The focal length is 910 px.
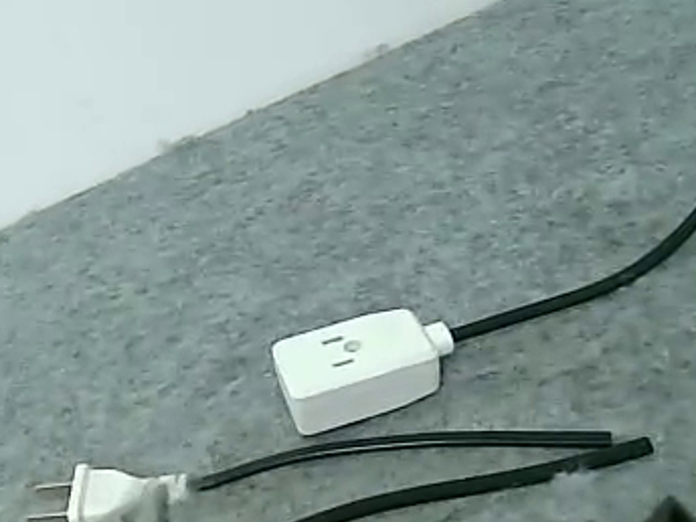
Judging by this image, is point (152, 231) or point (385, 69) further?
point (385, 69)

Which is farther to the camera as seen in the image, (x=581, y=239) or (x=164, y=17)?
(x=164, y=17)

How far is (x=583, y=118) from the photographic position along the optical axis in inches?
15.79

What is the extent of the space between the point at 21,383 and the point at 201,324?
76 mm

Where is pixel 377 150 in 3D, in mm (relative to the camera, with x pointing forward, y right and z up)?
(421, 13, 49)

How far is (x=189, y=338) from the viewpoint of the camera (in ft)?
1.145

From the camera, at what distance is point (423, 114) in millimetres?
436

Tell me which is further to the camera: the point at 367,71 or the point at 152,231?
the point at 367,71

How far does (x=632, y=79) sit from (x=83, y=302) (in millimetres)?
254

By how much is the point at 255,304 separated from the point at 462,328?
0.086 meters

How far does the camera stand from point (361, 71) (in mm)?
482

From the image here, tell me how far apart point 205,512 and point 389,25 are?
29.5 centimetres

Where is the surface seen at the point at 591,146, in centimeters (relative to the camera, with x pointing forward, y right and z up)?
(38.4, 9.7, 4.5)

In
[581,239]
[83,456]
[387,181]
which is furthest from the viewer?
[387,181]

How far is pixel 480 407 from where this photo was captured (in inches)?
11.36

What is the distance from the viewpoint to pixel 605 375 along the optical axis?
0.288m

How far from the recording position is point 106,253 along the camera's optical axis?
0.409 meters

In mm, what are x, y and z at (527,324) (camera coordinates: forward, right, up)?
(313, 60, -22)

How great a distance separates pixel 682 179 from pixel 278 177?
0.170m

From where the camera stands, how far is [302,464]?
0.939 feet

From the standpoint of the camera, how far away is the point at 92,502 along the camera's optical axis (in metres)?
0.277

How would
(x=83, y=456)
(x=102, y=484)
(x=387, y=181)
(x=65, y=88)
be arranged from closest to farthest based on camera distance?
(x=102, y=484) → (x=83, y=456) → (x=387, y=181) → (x=65, y=88)

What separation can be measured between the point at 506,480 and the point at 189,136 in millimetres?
280
